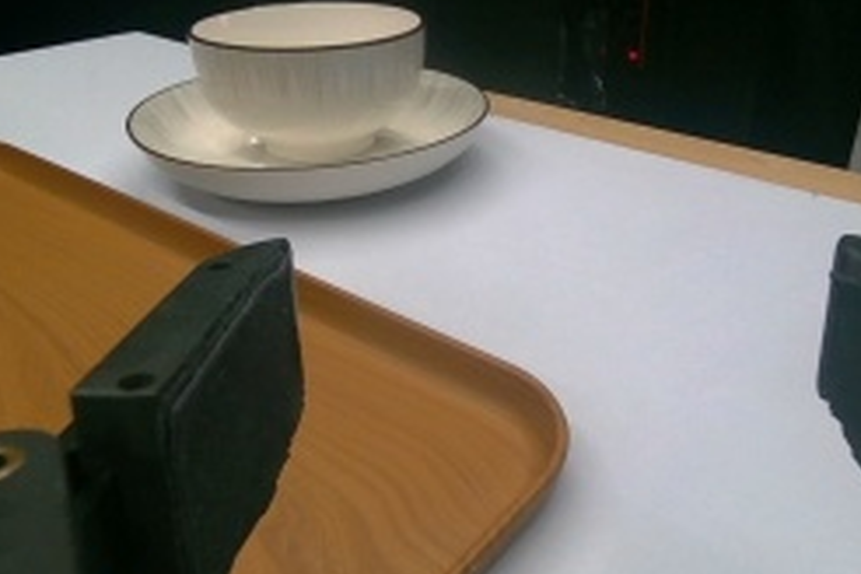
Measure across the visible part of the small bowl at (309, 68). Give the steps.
Physical size ~ 10.1 cm
Edge pixels: (201, 82), (418, 82)
Size in the image = 418 - 201 = 217 px
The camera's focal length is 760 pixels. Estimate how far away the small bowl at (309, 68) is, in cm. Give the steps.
Distance = focal length * physical size / size in the image = 760 * 10.1 / 217 = 35.4 cm
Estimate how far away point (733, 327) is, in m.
0.272
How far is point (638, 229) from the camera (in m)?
0.340
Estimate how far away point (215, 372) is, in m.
0.071
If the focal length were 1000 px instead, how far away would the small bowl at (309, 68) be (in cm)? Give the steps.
Distance = focal length * physical size / size in the image = 1000 * 10.1 / 217 = 46.5 cm
